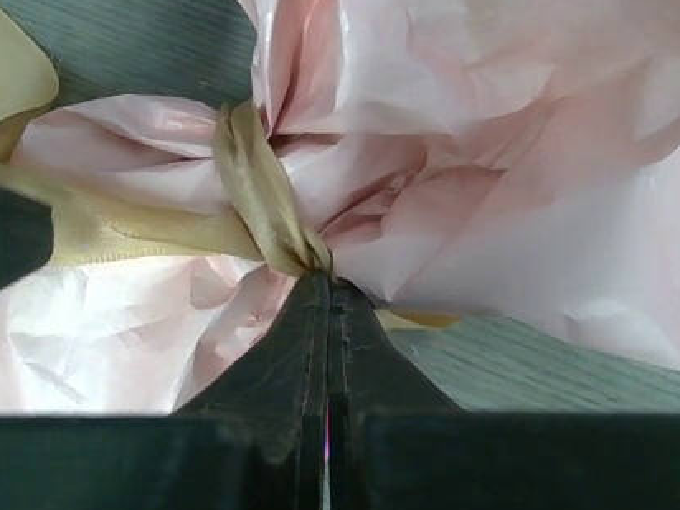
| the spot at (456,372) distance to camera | 19.5cm. |
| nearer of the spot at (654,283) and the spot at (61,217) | The spot at (654,283). |
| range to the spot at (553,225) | 13.1cm. |
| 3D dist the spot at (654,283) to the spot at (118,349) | 11.4cm. |
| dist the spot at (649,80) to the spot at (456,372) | 9.7cm. |
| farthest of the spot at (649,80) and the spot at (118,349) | The spot at (118,349). |
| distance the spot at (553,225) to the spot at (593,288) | 1.3cm. |
